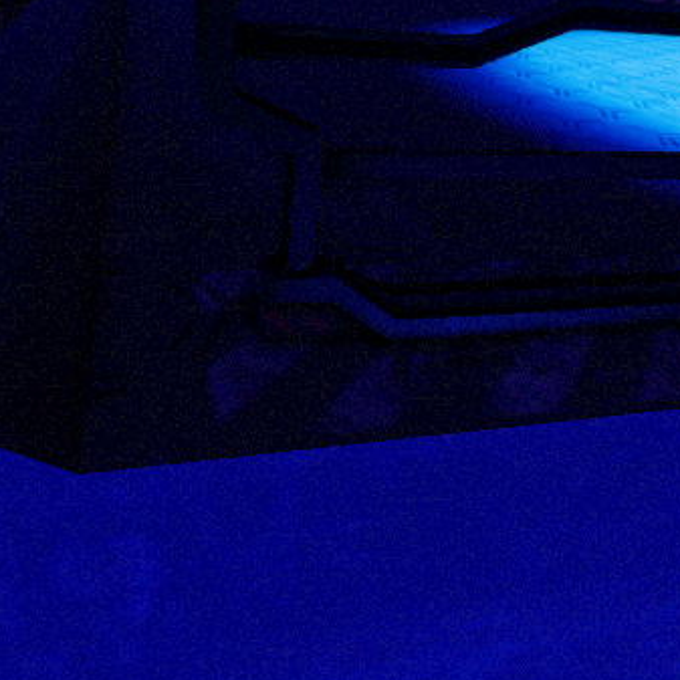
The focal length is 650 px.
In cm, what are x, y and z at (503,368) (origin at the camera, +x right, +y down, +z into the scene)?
(30, 5, 120)

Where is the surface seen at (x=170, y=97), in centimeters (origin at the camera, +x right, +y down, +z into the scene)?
(-69, -98, 251)

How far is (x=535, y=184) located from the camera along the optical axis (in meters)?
2.08

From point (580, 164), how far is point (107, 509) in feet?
3.18

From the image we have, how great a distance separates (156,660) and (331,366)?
0.60 metres

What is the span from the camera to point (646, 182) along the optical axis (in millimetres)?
2209

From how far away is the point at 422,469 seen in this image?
1.07 m

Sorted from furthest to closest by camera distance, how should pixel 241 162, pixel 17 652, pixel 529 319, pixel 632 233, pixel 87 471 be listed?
pixel 241 162, pixel 632 233, pixel 529 319, pixel 17 652, pixel 87 471

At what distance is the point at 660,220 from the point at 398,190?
78 cm

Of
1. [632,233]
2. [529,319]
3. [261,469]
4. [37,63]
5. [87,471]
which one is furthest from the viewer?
[37,63]

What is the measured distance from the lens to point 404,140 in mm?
2341

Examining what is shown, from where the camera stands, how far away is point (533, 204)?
1921 millimetres

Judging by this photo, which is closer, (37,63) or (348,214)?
(348,214)

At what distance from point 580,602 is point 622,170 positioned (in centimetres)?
91

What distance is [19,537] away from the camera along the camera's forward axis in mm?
925

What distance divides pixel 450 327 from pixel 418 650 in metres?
0.68

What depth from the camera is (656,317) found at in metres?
1.39

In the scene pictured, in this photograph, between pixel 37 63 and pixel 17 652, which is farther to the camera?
pixel 37 63

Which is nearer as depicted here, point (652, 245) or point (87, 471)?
point (87, 471)

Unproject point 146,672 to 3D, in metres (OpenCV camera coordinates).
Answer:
(-0.34, 0.58, 1.19)

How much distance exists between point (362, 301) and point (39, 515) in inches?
24.0

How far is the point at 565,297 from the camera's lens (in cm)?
132

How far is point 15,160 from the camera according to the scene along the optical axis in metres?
1.49
